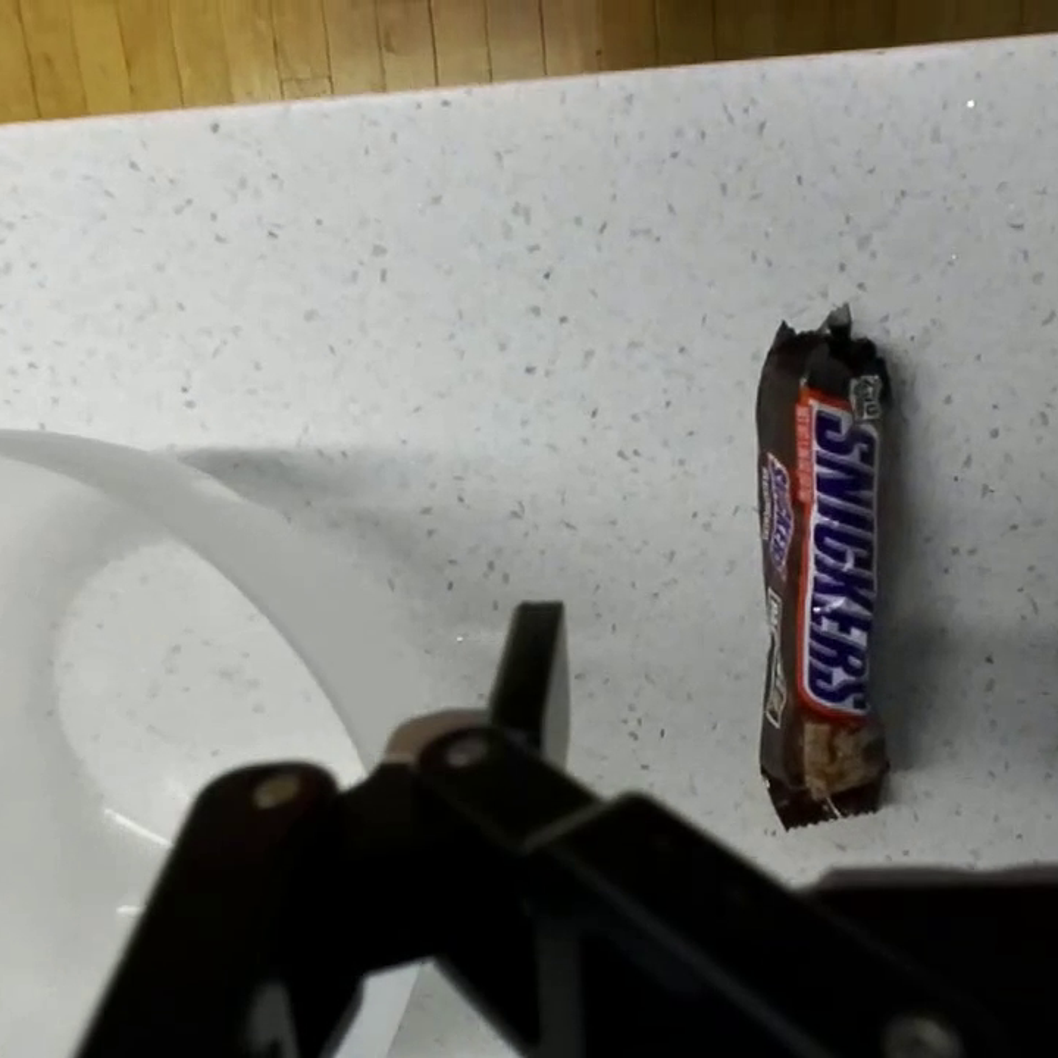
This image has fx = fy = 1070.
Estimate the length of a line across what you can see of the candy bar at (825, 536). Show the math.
Actual size ≈ 13.3 cm
Edges: (825, 321), (825, 820)
Size in pixels = 820 − 321 = 499 px
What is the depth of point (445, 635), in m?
0.312
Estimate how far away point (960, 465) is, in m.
0.276
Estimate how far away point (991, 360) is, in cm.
26.8
